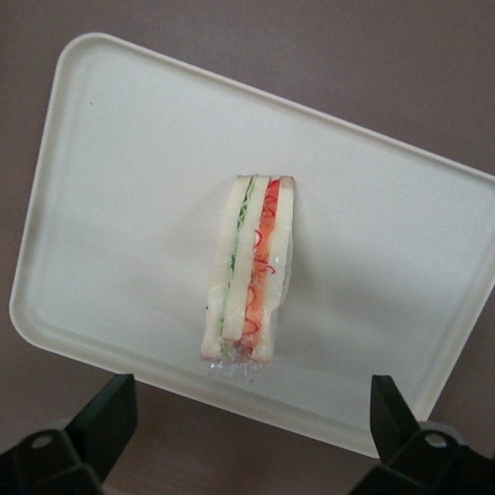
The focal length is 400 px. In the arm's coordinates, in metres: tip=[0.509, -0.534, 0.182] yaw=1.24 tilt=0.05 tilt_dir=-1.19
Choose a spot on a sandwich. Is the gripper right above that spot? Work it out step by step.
Sandwich: pixel (250, 274)
Spot straight below the gripper: (273, 297)
Error right in the picture ≈ -0.016 m
Error up in the picture ≈ 0.015 m
Picture right, in the arm's axes = (cos(yaw), sin(yaw)) = (cos(1.24), sin(1.24)) = (0.325, 0.946)
Picture up, in the arm's axes = (-sin(yaw), cos(yaw)) = (-0.946, 0.325)
Move = error right · picture right + error up · picture up = -0.016 · (0.325, 0.946) + 0.015 · (-0.946, 0.325) = (-0.019, -0.010) m
New position = tip + move = (0.509, -0.534) + (-0.019, -0.010) = (0.490, -0.544) m
Length of the move = √((-0.019)² + (-0.010)²) = 0.021 m
Lined up (within 0.02 m)? 0.021 ≥ 0.02, so no
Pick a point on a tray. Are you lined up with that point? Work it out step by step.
Tray: pixel (387, 259)
Spot straight below the gripper: (273, 297)
Error right in the picture ≈ 0.090 m
Error up in the picture ≈ 0.012 m
Picture right, in the arm's axes = (cos(yaw), sin(yaw)) = (cos(1.24), sin(1.24)) = (0.325, 0.946)
Picture up, in the arm's axes = (-sin(yaw), cos(yaw)) = (-0.946, 0.325)
Move = error right · picture right + error up · picture up = 0.090 · (0.325, 0.946) + 0.012 · (-0.946, 0.325) = (0.018, 0.089) m
New position = tip + move = (0.509, -0.534) + (0.018, 0.089) = (0.527, -0.445) m
Length of the move = √(0.018² + 0.089²) = 0.091 m
Lined up (within 0.02 m)? 0.091 ≥ 0.02, so no
